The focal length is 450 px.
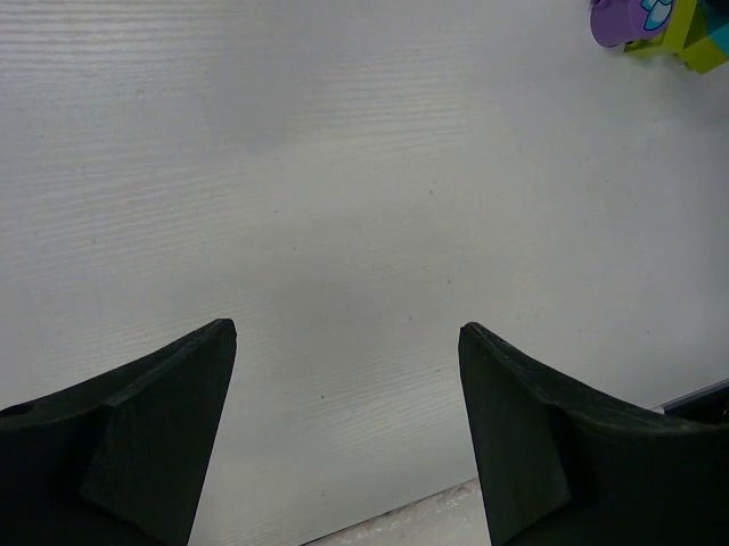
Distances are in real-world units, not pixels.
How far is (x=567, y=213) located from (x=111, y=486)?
0.352 m

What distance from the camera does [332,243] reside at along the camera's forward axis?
0.291m

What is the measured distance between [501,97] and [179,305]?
0.251m

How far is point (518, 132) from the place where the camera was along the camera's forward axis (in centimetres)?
31.3

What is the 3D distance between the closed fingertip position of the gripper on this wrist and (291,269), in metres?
0.144

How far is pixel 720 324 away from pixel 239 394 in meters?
0.479

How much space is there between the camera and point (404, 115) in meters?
0.283

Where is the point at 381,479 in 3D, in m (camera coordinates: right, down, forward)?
(0.017, 0.163, 0.361)

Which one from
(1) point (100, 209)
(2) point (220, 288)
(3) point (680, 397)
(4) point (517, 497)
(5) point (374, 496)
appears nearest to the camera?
(4) point (517, 497)

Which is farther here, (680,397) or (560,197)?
(680,397)

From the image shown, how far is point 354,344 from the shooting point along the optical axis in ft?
1.042

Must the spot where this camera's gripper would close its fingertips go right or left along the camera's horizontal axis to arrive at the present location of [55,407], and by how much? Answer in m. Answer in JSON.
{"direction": "left", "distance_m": 0.047}

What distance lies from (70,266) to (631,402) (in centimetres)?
49.2

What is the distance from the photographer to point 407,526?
386mm

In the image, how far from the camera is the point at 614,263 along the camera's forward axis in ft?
1.245

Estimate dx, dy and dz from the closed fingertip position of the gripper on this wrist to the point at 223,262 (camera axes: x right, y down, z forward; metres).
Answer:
(-0.077, -0.028, 0.122)

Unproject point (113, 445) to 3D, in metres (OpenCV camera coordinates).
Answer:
(-0.043, 0.029, 0.077)

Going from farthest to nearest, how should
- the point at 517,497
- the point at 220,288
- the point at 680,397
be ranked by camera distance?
the point at 680,397 > the point at 220,288 > the point at 517,497

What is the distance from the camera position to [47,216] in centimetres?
23.4

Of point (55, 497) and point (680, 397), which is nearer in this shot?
point (55, 497)

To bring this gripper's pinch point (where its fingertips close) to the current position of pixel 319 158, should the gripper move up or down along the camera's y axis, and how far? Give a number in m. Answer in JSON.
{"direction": "up", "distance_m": 0.091}

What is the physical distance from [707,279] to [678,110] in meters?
0.173

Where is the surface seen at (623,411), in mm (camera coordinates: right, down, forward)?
(46, 23, 76)

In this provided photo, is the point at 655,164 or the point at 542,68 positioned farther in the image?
the point at 655,164

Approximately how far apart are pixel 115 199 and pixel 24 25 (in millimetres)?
87

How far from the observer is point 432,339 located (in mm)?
338

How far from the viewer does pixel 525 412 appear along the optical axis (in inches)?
3.48
